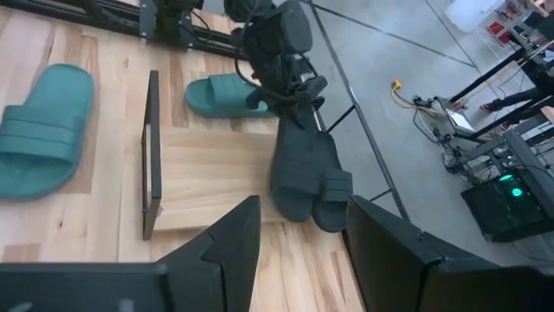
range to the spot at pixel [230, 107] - 63.6 cm
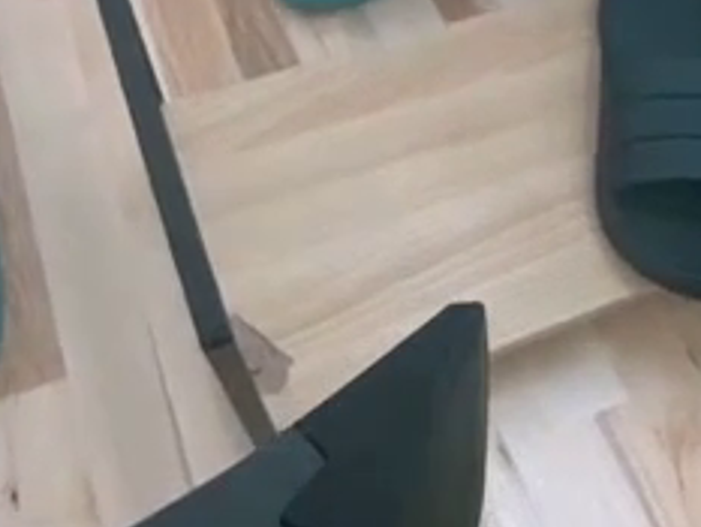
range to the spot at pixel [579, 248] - 50.8 cm
